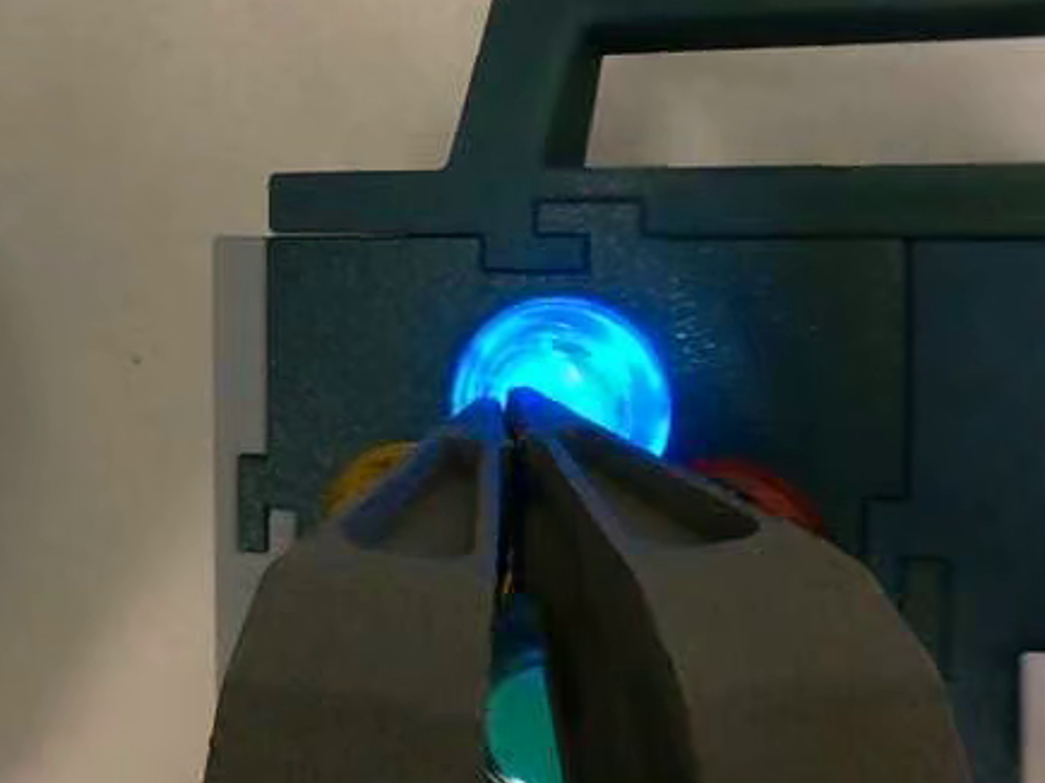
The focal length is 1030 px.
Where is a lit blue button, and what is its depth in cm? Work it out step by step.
Position in the image: (568, 363)
Opposite edges: (467, 346), (670, 385)
Size in the image = √((670 - 467)² + (385 - 346)²) = 207 px
Physical size ≈ 3.1 cm
Depth = focal length · physical size / size in the image = 1030 · 3.1 / 207 = 15.4 cm
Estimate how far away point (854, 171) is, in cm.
14.7
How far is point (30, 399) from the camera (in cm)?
28.9
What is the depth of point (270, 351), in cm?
17.2
